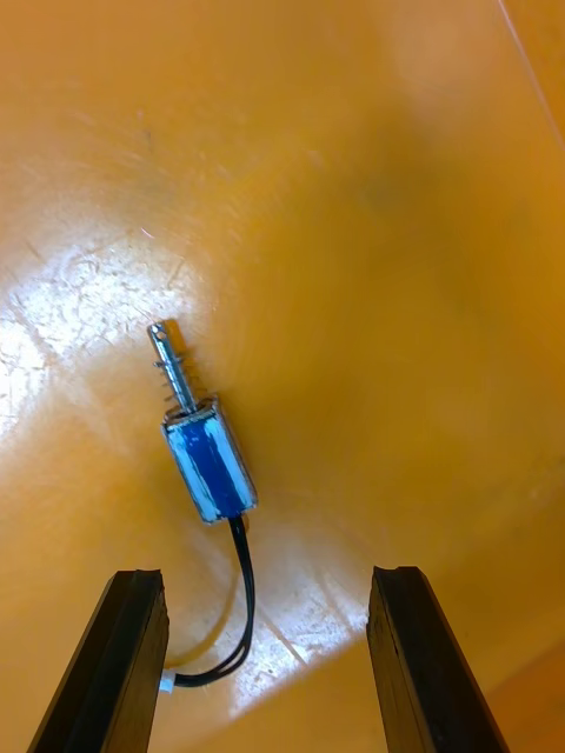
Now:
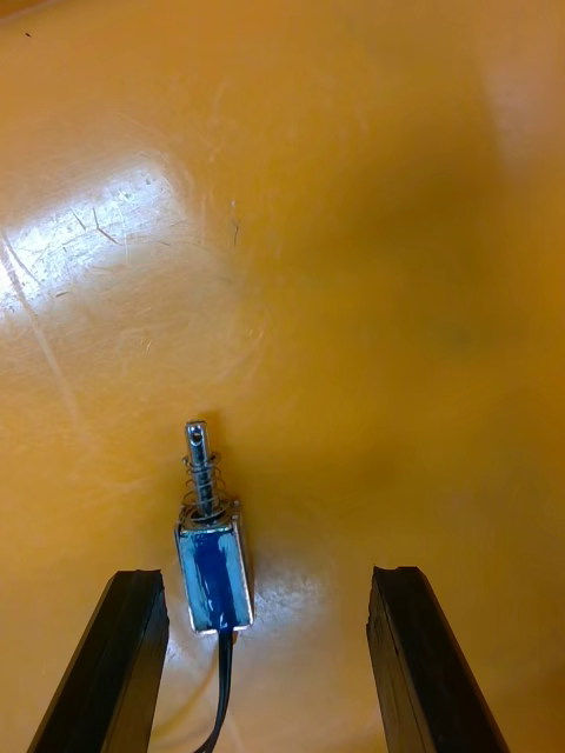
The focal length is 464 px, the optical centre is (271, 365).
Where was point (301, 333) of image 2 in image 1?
[232, 222]
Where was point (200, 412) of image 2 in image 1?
[158, 320]
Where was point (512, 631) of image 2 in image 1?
[499, 464]
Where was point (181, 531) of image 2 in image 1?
[168, 427]
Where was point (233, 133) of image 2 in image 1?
[120, 45]
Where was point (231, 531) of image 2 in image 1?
[213, 415]
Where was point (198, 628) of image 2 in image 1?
[208, 520]
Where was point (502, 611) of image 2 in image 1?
[485, 447]
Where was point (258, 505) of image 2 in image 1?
[234, 397]
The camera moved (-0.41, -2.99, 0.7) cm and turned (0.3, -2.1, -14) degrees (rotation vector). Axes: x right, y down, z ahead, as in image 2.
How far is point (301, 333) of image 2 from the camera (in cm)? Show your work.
Same point in image 1: (232, 222)
Lens distortion: small
Without the rotation = (232, 222) rotated by (-0.3, 2.1, 14) degrees = (284, 222)
Parallax in y = 222 - 333 = -111 px
Pixels from centre = 222 - 365 = -143 px
Depth = (focal length * move down - pixels from centre * move ahead) / parallax = (464 * (-2.99) - (-143) * 0.7) / (-111) = (-1387.36 - (-100.1)) / (-111) = -1287.26 / (-111) = 11.6 cm
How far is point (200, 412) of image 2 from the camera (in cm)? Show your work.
Same point in image 1: (158, 320)
Lens distortion: small
Without the rotation = (158, 320) rotated by (-0.3, 2.1, 14) degrees = (190, 299)
Parallax in y = 299 - 412 = -113 px
Pixels from centre = 299 - 365 = -66 px
Depth = (focal length * move down - pixels from centre * move ahead) / parallax = (464 * (-2.99) - (-66) * 0.7) / (-113) = (-1387.36 - (-46.2)) / (-113) = -1341.16 / (-113) = 11.9 cm
